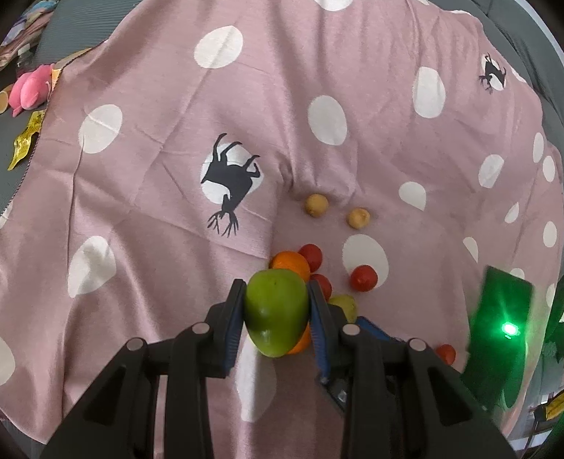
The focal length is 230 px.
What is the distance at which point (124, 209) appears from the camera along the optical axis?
192 millimetres

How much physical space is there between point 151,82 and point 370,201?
0.329 m

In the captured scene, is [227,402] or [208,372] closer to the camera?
[208,372]

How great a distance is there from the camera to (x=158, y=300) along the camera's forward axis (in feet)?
0.516

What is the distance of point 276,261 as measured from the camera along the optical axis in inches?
7.10

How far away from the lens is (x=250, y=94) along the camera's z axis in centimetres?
23.3

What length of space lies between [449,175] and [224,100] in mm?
366

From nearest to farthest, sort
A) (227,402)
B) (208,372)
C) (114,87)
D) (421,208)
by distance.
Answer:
(208,372), (227,402), (114,87), (421,208)

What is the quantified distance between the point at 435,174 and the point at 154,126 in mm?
420

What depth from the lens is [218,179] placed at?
0.212 metres

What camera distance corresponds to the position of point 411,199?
13.12 inches

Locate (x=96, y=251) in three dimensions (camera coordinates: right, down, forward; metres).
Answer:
(-0.176, 0.021, 0.158)

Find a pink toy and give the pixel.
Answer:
[31, 90]

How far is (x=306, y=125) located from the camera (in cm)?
24.4

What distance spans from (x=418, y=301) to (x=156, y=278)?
29.9cm

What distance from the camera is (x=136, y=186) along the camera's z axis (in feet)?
0.665

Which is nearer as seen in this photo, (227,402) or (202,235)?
(227,402)

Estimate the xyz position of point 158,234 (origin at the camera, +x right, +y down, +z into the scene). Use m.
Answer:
(-0.117, 0.005, 0.191)

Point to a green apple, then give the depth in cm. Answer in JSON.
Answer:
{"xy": [277, 315], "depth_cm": 9.7}
